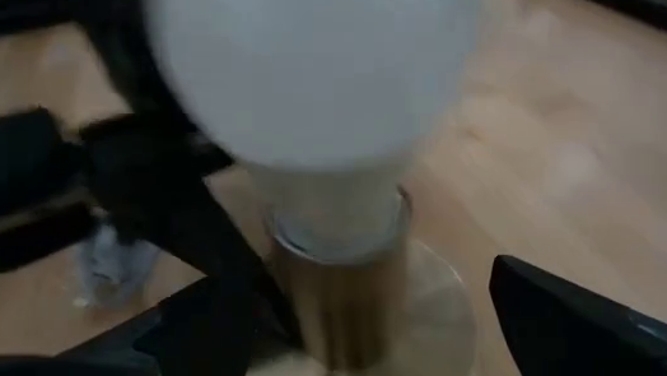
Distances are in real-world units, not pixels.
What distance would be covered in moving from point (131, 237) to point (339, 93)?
0.394ft

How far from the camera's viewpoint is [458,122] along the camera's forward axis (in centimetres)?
27.5

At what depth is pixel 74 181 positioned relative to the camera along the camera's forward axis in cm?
13.1

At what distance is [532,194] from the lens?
0.730 ft

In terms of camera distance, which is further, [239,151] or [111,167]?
[111,167]

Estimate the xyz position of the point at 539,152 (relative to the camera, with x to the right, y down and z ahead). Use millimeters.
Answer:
(123, -21, 247)

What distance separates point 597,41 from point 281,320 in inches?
13.78

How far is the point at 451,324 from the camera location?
16.8 centimetres

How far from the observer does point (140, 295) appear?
19.5 centimetres

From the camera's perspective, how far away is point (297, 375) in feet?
0.511

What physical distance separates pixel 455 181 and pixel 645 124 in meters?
0.136

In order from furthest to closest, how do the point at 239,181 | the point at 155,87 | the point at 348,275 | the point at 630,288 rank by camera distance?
the point at 239,181, the point at 630,288, the point at 155,87, the point at 348,275

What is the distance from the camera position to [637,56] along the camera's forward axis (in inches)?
12.57

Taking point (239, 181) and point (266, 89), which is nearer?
point (266, 89)

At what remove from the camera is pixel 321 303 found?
12.5 centimetres

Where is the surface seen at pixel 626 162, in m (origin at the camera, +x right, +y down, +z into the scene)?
(0.168, -0.015, 0.234)

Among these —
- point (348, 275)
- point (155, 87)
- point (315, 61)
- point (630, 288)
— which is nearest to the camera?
point (315, 61)

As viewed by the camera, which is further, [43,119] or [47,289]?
[47,289]

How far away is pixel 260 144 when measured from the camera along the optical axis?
0.248 feet

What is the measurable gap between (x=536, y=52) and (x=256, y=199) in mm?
258

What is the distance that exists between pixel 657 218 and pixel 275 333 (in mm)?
194

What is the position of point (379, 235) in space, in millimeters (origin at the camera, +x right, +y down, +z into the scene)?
(12, 12, 110)

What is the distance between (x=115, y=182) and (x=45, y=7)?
18.09 inches
